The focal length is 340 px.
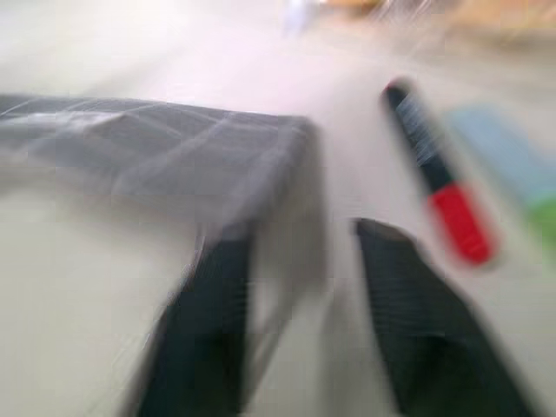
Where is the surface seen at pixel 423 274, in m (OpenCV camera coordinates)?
(0.031, 0.014, 0.071)

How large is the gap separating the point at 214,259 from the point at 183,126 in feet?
0.449

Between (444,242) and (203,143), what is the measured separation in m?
0.123

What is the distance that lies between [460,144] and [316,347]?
0.137 m

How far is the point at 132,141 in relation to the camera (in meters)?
0.184

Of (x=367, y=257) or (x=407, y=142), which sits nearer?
(x=367, y=257)

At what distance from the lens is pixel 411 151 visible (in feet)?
0.589

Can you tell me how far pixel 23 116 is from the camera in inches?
8.35

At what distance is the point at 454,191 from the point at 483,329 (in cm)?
10.8

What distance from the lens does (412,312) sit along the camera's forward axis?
0.208 ft

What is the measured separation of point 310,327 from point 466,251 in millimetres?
73

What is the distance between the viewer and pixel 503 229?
14.4 centimetres

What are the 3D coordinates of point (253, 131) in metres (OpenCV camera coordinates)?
(-0.011, -0.041, 0.183)

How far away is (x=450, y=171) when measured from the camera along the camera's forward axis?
166mm

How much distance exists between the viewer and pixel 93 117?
20.6 centimetres

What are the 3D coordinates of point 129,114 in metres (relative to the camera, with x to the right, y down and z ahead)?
(-0.088, -0.057, 0.208)

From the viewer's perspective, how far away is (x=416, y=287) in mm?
67

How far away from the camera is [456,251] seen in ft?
0.463

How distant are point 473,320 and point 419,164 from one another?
0.121 m
